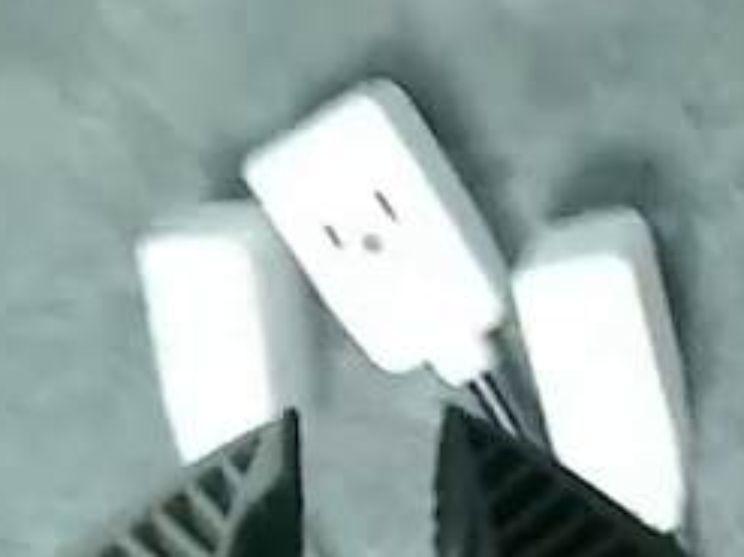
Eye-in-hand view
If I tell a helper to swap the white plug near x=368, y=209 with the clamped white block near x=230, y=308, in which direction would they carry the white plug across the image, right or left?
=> left
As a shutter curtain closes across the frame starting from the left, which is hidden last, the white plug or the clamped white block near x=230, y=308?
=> the white plug
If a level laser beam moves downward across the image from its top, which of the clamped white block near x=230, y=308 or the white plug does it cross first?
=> the white plug
